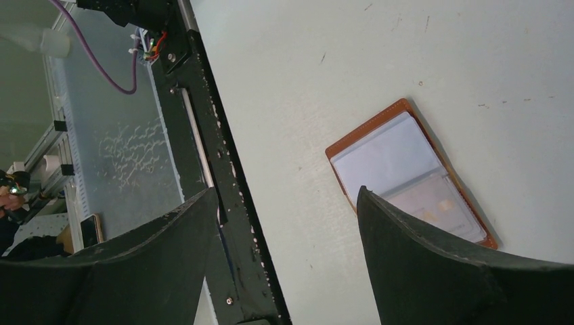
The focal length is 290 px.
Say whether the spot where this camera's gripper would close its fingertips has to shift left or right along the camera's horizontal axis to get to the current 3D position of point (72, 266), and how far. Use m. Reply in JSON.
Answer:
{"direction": "left", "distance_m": 0.039}

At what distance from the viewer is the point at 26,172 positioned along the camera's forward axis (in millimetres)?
830

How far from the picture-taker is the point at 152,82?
1.748 feet

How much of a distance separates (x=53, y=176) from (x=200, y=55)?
22.16 inches

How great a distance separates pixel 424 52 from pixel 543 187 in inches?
6.10

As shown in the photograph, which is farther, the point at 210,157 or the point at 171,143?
the point at 171,143

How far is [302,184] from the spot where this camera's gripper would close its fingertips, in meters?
0.209

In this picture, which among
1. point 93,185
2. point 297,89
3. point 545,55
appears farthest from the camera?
point 93,185

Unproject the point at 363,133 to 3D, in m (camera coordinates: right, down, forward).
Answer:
(0.077, -0.030, 0.307)

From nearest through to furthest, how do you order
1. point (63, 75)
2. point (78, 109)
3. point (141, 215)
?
point (141, 215), point (78, 109), point (63, 75)

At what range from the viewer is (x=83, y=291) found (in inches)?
2.05

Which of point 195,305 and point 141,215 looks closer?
point 195,305

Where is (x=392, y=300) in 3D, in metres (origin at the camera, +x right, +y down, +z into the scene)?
(0.035, 0.048, 0.100)

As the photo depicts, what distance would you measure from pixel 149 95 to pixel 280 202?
0.344 metres

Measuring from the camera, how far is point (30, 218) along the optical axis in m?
0.851

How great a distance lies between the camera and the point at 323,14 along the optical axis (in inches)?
13.53

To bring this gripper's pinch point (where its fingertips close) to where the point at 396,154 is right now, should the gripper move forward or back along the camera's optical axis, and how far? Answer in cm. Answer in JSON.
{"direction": "forward", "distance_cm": 13.4}

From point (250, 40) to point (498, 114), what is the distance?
0.311 meters

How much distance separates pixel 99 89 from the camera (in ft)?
2.126

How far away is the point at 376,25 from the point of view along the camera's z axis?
1.012 ft

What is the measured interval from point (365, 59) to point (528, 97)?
0.150 m

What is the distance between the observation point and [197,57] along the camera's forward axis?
1.525 ft

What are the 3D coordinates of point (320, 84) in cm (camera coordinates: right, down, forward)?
(3.7, -9.2, 34.5)

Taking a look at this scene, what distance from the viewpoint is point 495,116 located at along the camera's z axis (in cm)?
24.9

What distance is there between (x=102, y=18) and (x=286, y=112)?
560 millimetres

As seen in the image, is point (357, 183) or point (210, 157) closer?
point (357, 183)

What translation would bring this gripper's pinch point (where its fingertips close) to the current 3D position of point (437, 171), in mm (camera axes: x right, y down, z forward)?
(137, -9, 116)
